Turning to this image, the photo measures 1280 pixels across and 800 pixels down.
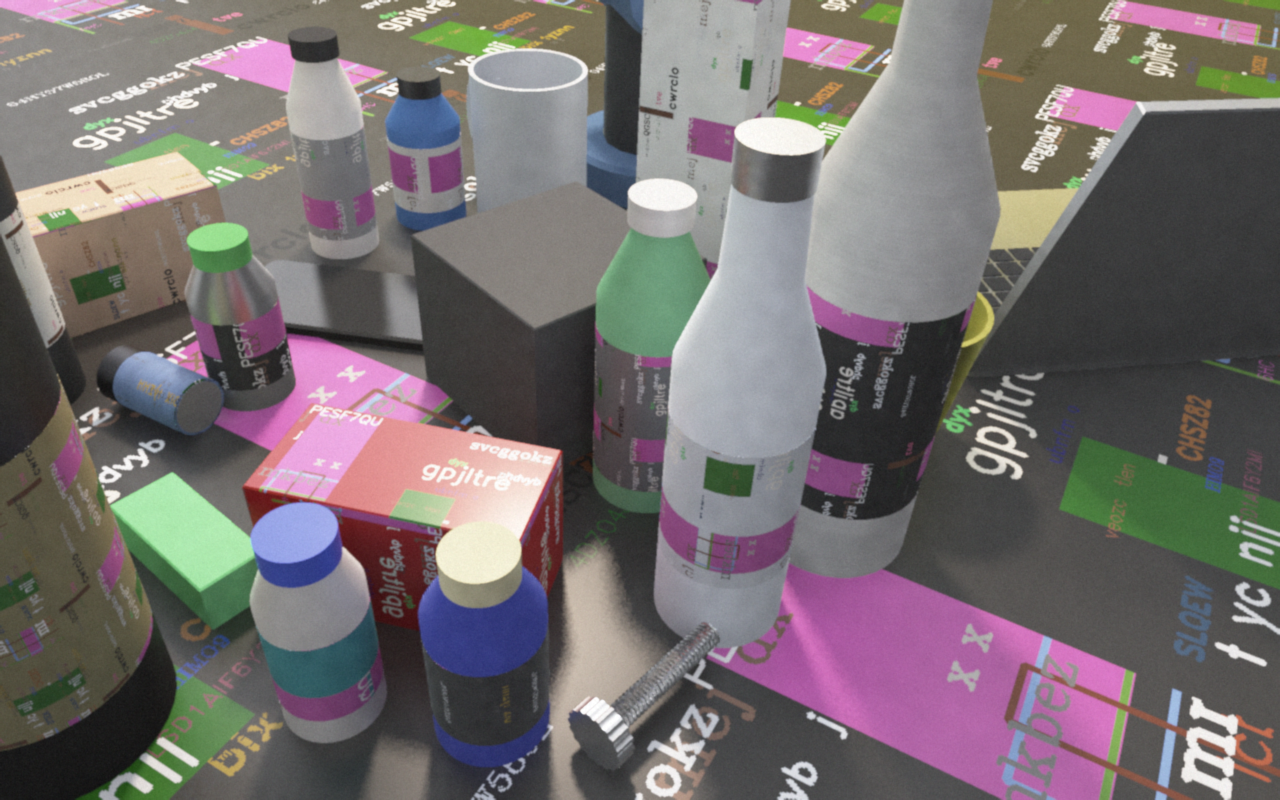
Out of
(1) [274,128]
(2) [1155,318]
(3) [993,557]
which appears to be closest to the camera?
(3) [993,557]

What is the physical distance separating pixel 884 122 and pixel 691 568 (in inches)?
7.70

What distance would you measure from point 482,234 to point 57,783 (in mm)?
317

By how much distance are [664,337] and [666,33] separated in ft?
0.821

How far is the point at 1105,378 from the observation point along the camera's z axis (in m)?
0.624

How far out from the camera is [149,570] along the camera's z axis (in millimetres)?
468

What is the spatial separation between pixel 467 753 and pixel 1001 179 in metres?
0.681

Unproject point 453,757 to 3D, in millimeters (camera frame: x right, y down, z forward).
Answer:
(-75, 144, 398)

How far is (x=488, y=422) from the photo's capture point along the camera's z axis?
21.65 inches

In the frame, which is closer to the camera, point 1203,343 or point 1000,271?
point 1203,343

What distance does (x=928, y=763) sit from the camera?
40.5 centimetres

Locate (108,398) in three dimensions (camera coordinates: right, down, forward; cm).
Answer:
(-30.5, -0.1, 56.6)

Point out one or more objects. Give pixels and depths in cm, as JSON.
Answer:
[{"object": "bottle", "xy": [744, 399], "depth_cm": 36.0}]

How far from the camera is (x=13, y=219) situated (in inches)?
19.63

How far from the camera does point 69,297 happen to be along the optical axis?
1.959 feet

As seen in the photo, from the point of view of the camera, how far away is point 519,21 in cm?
112.7

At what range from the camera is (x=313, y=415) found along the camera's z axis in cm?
45.1

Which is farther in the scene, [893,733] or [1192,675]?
[1192,675]
